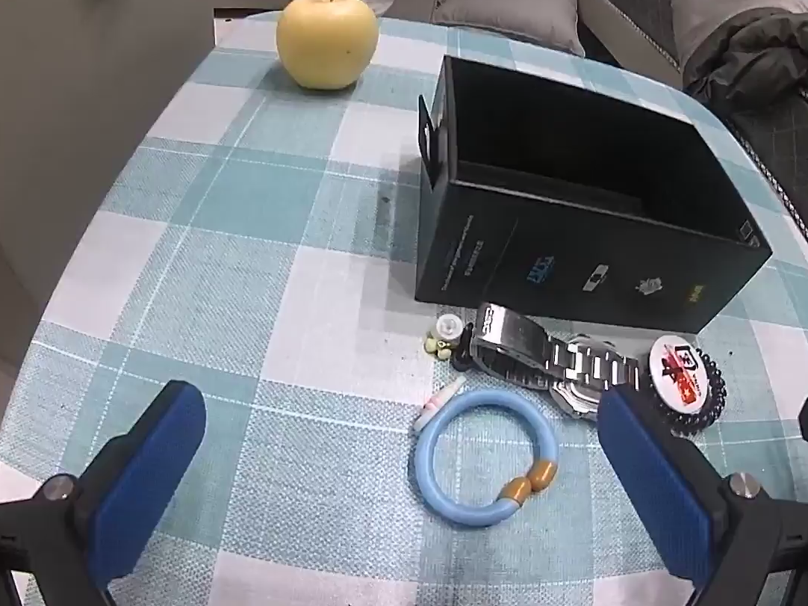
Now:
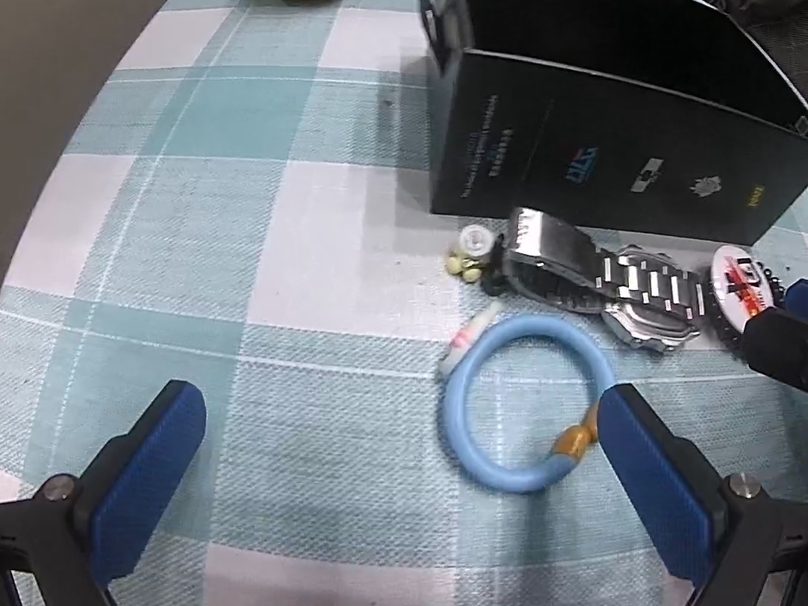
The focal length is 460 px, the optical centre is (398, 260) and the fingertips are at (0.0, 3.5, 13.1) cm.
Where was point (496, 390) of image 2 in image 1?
[458, 446]
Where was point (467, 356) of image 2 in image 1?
[435, 417]
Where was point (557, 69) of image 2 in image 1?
[523, 198]
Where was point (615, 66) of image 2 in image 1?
[583, 177]
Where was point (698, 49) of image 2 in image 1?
[662, 161]
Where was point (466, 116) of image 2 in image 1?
[447, 231]
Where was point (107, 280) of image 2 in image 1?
[141, 330]
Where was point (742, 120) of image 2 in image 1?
[682, 234]
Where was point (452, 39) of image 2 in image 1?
[443, 154]
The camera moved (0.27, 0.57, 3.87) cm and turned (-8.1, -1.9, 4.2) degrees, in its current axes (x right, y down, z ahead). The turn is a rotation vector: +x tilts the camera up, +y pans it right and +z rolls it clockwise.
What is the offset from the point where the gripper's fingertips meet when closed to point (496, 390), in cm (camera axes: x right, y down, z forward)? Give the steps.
Match in image 1: (458, 446)
Lens distortion: too large to triangulate
Depth by eye ≈ 13.8 cm
Right of the camera ≈ 3.1 cm
Down from the camera ≈ 4.1 cm
From the fingertips = (right, down, depth) - fingertips = (3.1, 4.1, 13.8) - (0.0, 3.5, 13.1) = (3.1, 0.6, 0.7) cm
Is that point where the fingertips would close? maybe
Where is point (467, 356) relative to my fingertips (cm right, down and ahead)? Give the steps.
Match in image 1: (435, 417)
Lens distortion: too large to triangulate
Depth by eye ≈ 13.6 cm
Right of the camera = (x - centre x) * depth / focal length = (467 - 398) * 13.6 / 460 = 2.0 cm
Down from the camera = (y - centre y) * depth / focal length = (356 - 260) * 13.6 / 460 = 2.8 cm
From the fingertips = (right, down, depth) - fingertips = (2.0, 2.8, 13.6) - (0.0, 3.5, 13.1) = (2.0, -0.7, 0.5) cm
Is that point where the fingertips would close? maybe
